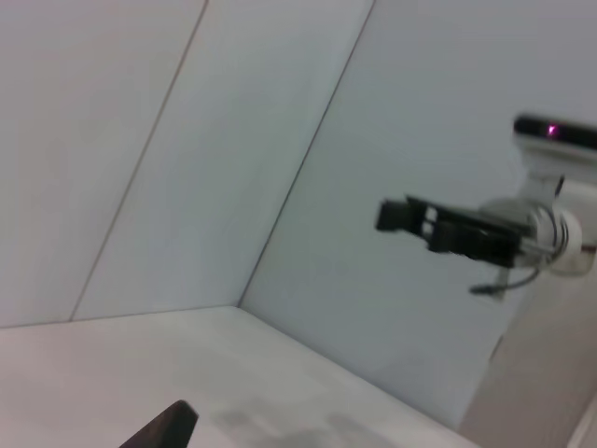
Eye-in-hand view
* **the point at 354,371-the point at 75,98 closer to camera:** point at 75,98
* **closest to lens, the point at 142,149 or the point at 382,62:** point at 142,149
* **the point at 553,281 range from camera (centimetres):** 181.1
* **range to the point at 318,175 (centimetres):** 94.5
